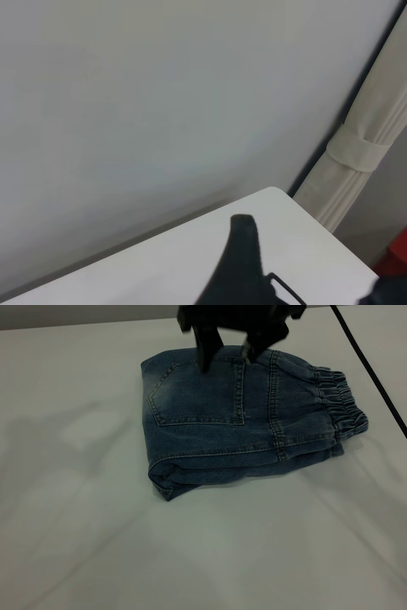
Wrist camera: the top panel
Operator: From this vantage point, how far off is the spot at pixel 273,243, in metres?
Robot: Looks like 0.75 m.
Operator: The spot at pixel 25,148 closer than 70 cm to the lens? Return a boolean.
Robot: True
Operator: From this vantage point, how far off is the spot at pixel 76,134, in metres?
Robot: Approximately 0.48 m.
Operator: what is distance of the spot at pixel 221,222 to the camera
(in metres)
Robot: 0.75 m from the camera.
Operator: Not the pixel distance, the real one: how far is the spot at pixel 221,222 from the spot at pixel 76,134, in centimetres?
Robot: approx 36 cm
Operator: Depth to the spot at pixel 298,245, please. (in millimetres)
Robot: Approximately 772 mm.
